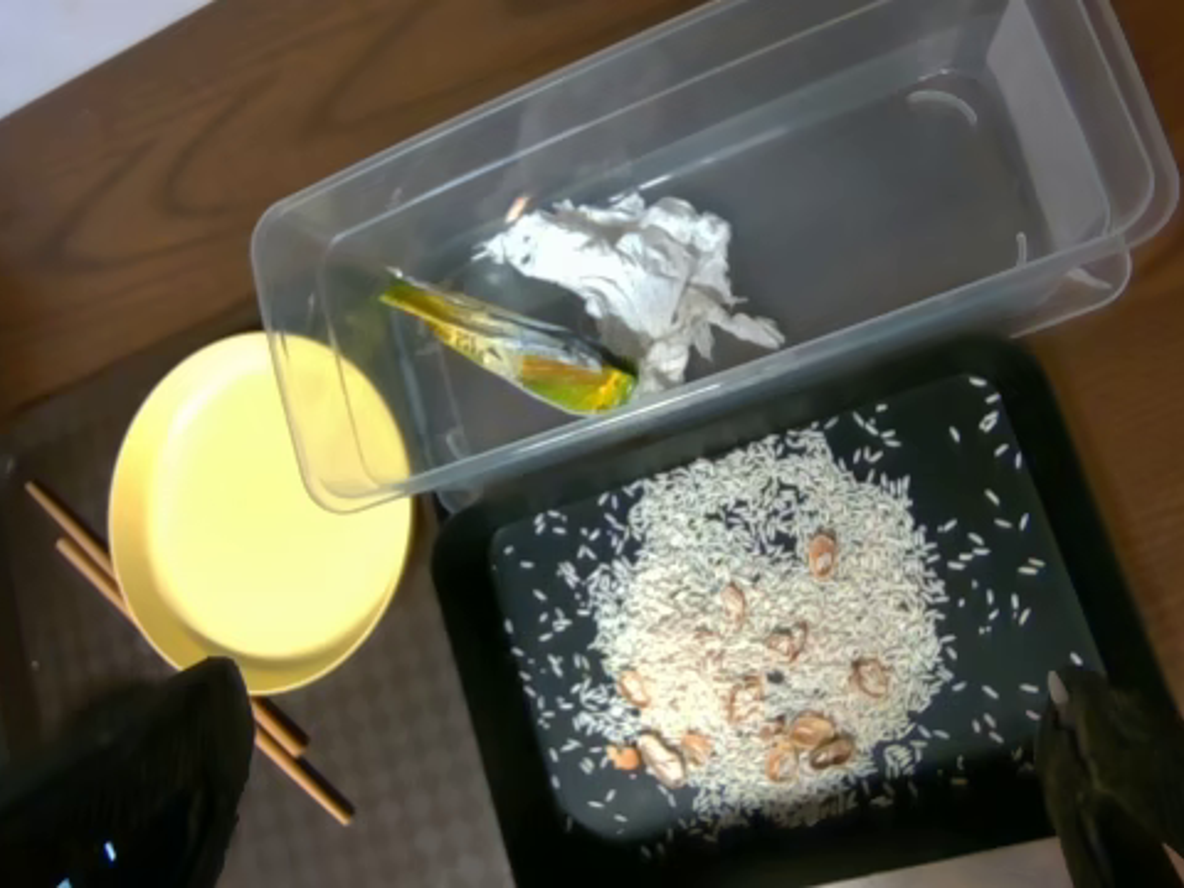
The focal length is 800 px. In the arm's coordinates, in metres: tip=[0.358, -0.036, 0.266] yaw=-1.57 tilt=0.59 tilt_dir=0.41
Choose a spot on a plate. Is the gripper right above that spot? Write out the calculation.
Plate: at (260, 575)
Spot straight below the gripper: (797, 584)
Offset right in the picture ~ -0.282 m
Offset up in the picture ~ -0.002 m
Picture right, in the arm's axes = (cos(yaw), sin(yaw)) = (cos(-1.57), sin(-1.57)) = (0.001, -1.000)
Picture up, in the arm's axes = (-sin(yaw), cos(yaw)) = (1.000, 0.001)
Move = offset right * picture right + offset up * picture up = -0.282 * (0.001, -1.000) + (-0.002) * (1.000, 0.001) = (-0.002, 0.282) m
New position = tip + move = (0.358, -0.036) + (-0.002, 0.282) = (0.356, 0.246) m
Distance to move = sqrt((-0.002)**2 + 0.282**2) = 0.282 m
Lined up (within 0.02 m)? 0.282 >= 0.02, so no
